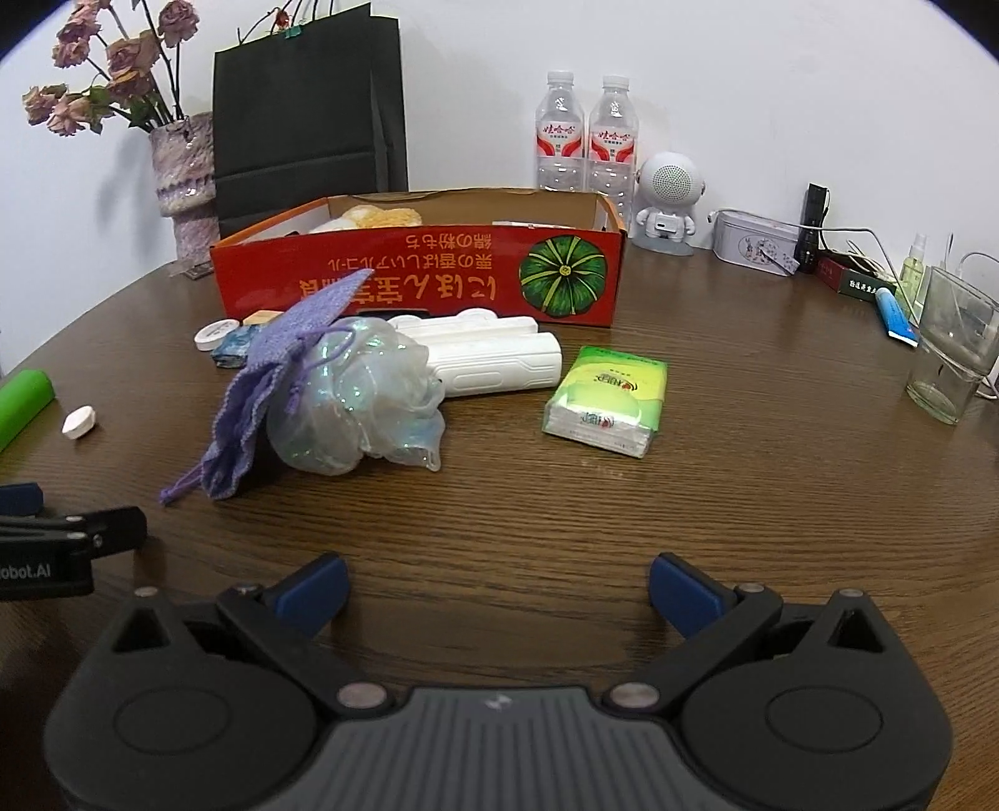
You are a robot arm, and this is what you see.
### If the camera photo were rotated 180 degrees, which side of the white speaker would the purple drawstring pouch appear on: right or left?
Right.

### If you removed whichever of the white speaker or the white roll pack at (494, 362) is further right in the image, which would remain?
The white roll pack.

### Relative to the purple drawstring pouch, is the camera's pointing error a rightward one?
Yes.

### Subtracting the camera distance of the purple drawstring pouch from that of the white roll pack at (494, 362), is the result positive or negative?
Positive.

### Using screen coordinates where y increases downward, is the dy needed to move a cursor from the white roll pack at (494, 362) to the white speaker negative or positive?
Negative.

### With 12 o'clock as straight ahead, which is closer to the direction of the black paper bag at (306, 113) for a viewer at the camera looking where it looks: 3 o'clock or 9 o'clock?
9 o'clock.

